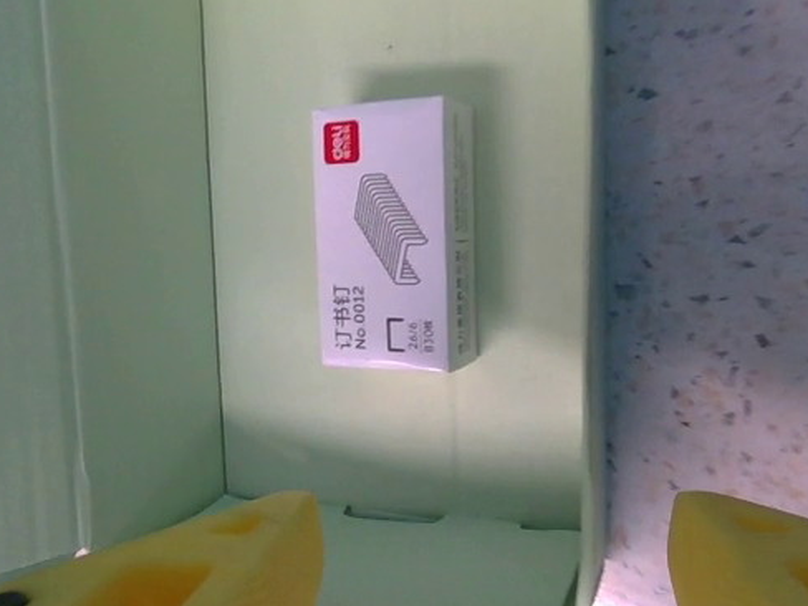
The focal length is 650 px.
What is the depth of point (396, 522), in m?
0.150
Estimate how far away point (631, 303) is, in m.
0.132
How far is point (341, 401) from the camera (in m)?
0.157
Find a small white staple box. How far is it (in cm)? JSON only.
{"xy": [391, 232], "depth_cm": 13.1}
